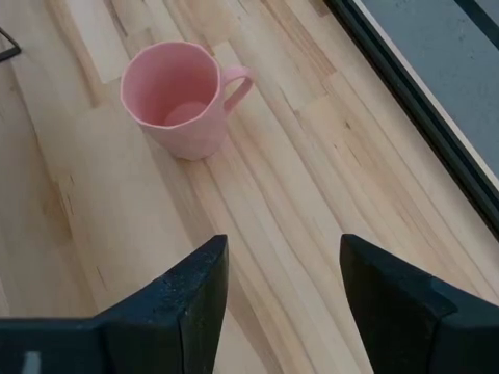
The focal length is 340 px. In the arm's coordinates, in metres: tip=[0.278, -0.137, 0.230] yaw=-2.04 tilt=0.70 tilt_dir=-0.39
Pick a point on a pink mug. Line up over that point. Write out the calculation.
Pink mug: pixel (176, 99)
Spot straight below the gripper: (279, 287)
Offset right in the image ≈ -0.109 m
Offset up in the image ≈ 0.198 m
Image right, in the arm's axes = (cos(yaw), sin(yaw)) = (cos(-2.04), sin(-2.04)) = (-0.452, -0.892)
Image up, in the arm's axes = (-sin(yaw), cos(yaw)) = (0.892, -0.452)
Move = offset right × image right + offset up × image up = -0.109 × (-0.452, -0.892) + 0.198 × (0.892, -0.452) = (0.226, 0.008) m
New position = tip + move = (0.278, -0.137) + (0.226, 0.008) = (0.504, -0.129) m
Length of the move = √(0.226² + 0.008²) = 0.226 m
Lined up to begin with (within 0.02 m)? 0.226 ≥ 0.02, so no
